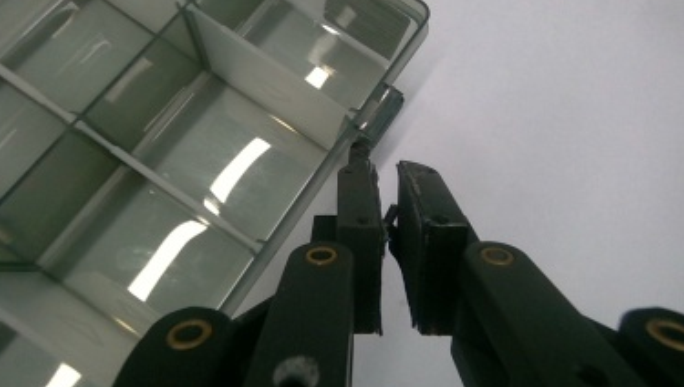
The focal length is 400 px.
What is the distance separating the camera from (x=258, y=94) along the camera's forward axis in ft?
0.496

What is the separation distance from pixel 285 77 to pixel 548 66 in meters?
0.136

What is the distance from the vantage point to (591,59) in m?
0.194

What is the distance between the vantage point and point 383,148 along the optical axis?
0.553ft

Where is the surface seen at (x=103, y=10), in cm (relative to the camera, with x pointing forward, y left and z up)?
(16.0, 9.7, 7.5)

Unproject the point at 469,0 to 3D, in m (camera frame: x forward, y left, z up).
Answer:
(0.190, -0.062, 0.094)

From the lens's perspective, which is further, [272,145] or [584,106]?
[584,106]

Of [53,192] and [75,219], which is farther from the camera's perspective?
[75,219]

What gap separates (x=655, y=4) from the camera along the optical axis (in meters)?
0.207

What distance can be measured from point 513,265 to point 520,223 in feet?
0.370

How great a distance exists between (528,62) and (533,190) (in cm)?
6.3

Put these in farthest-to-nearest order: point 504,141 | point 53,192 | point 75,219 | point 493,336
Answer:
point 504,141 > point 75,219 > point 53,192 > point 493,336

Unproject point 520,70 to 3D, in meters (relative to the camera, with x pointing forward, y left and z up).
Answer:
(0.186, -0.085, 0.059)

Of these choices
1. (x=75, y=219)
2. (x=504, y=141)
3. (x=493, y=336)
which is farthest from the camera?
(x=504, y=141)

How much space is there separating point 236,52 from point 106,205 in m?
0.075

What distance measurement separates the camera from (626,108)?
192 millimetres

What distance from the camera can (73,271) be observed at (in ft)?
0.463

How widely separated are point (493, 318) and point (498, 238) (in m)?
0.116

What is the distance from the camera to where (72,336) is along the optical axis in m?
0.115

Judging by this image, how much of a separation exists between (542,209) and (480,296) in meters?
0.128

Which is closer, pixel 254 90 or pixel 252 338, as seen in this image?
pixel 252 338

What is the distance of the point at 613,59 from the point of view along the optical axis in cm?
19.6

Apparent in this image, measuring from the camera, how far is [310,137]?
160mm
